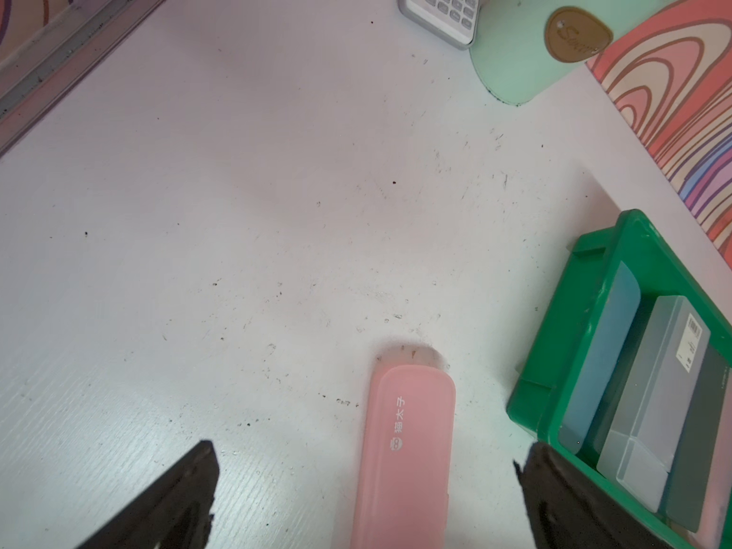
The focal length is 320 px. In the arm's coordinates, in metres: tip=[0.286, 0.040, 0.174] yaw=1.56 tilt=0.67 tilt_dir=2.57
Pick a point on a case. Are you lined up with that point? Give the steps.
Case: at (404, 443)
Going straight down, the gripper lands at: (286, 369)
Error right in the image ≈ 0.099 m
Error up in the image ≈ -0.064 m
Image right, in the arm's axes = (cos(yaw), sin(yaw)) = (cos(1.56), sin(1.56)) = (0.011, 1.000)
Image up, in the arm's axes = (-sin(yaw), cos(yaw)) = (-1.000, 0.011)
Move = error right * image right + error up * image up = 0.099 * (0.011, 1.000) + (-0.064) * (-1.000, 0.011) = (0.065, 0.098) m
Goal = tip + move = (0.286, 0.040) + (0.065, 0.098) = (0.351, 0.138) m
Length of the move = sqrt(0.065^2 + 0.098^2) = 0.118 m
Lined up (within 0.02 m)? 0.118 >= 0.02, so no
